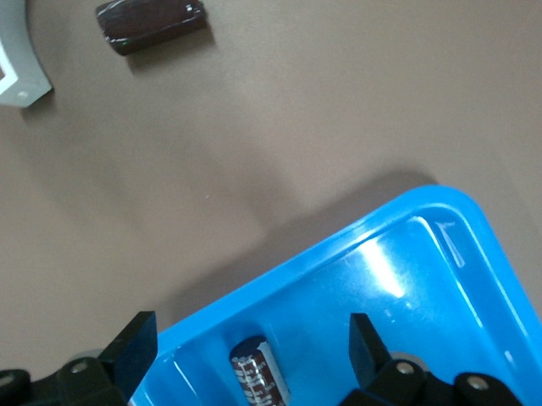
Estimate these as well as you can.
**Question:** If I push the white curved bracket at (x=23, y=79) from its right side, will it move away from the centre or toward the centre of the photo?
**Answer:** Away from the centre.

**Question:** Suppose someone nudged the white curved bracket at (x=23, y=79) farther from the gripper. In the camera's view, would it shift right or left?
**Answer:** Left.

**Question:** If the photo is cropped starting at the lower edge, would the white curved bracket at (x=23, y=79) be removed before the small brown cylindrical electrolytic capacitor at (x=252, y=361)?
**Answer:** No.

